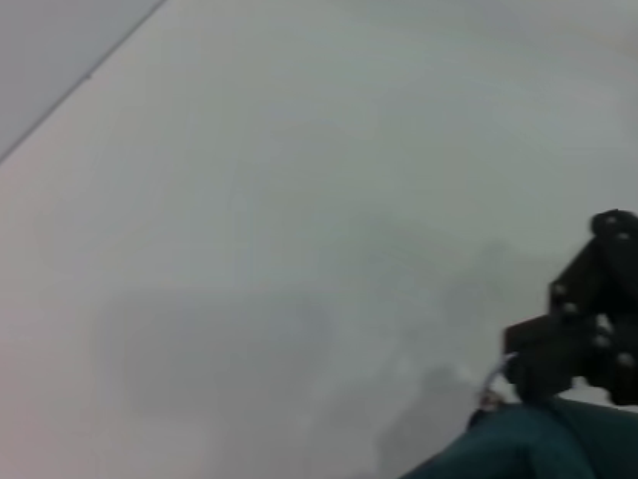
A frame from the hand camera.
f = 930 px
Can you tell how much farther the camera is from the spot at <523, 109> than from the white wall at pixel <5, 5> in mm? Answer in a sentence.
With the white wall at pixel <5, 5> set to zero depth, the spot at <523, 109> sits at 104 millimeters.

Measure how far the white wall at pixel <5, 5> and the spot at <523, 109> are from each other. Measure in mm. Answer in a sentence.
Measured point to point, the white wall at pixel <5, 5> and the spot at <523, 109> are 278 millimeters apart.

What is the distance between the camera and the spot at <147, 105> in mm? Answer in a sentence.
In camera coordinates, the spot at <147, 105> has a depth of 500 millimeters.

For this image, determine the depth of the spot at <319, 188>. Measure in mm. Answer in a sentence.
In this image, the depth of the spot at <319, 188> is roughly 473 millimeters.

camera to the spot at <71, 383> longer than camera to the spot at <493, 238>?
no

How far does the spot at <16, 189> lie from the point of view of this shot in mm? Answer in a sentence.
The range from the camera to the spot at <16, 189> is 454 millimeters.

